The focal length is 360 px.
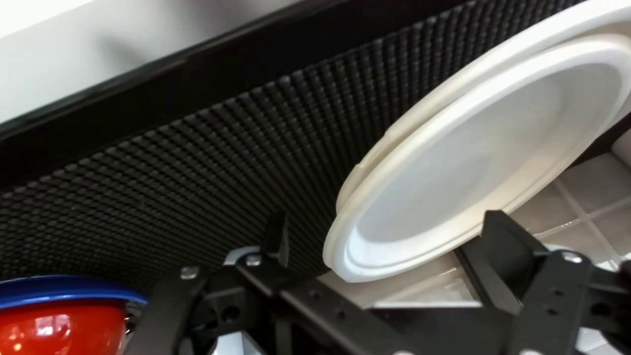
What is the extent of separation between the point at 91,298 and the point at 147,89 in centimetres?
14.1

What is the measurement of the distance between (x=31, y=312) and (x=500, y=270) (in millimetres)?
219

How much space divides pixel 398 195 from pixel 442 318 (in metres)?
0.150

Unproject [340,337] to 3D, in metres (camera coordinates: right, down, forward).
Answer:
(0.005, 0.033, 0.076)

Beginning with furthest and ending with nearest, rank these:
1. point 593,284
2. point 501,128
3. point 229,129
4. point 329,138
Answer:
point 501,128 > point 329,138 > point 229,129 > point 593,284

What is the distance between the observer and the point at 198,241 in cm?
22.9

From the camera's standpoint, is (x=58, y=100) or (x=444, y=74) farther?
(x=444, y=74)

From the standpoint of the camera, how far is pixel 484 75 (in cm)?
14.6

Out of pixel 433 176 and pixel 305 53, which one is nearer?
pixel 305 53

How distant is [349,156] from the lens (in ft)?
0.667

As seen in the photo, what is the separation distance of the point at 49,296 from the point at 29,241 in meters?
0.028

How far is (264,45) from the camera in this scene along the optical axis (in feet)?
0.388

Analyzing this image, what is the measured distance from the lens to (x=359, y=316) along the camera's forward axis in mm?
82

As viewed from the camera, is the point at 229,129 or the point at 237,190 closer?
the point at 229,129

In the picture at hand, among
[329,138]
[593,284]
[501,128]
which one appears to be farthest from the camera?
[501,128]

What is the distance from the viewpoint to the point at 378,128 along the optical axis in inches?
7.41

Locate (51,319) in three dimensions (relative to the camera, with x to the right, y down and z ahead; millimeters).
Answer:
(-136, 71, 184)

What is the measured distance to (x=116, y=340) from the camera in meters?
0.224

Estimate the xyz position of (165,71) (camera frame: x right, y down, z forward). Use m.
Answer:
(-0.048, -0.034, 0.114)

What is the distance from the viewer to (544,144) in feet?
0.901

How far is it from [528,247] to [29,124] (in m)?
0.170

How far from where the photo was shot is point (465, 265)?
0.383m

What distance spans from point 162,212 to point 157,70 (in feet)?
0.302
